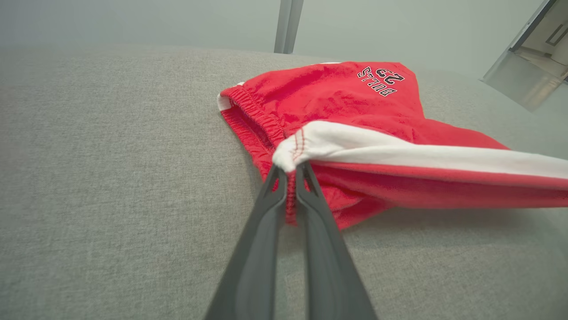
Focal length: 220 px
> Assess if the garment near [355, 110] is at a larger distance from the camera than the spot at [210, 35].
No
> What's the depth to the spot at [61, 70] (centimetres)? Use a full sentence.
The camera sees the spot at [61, 70] at a depth of 23.4 cm.
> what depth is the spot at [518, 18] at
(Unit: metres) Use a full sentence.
The depth of the spot at [518, 18] is 0.791 m.
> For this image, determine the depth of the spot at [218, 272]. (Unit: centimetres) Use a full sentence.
In camera coordinates, the spot at [218, 272] has a depth of 13.1 cm.
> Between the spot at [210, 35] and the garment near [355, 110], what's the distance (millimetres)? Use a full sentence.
In the real scene, the spot at [210, 35] and the garment near [355, 110] are separated by 522 mm, point to point.
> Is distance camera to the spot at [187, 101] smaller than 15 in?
Yes
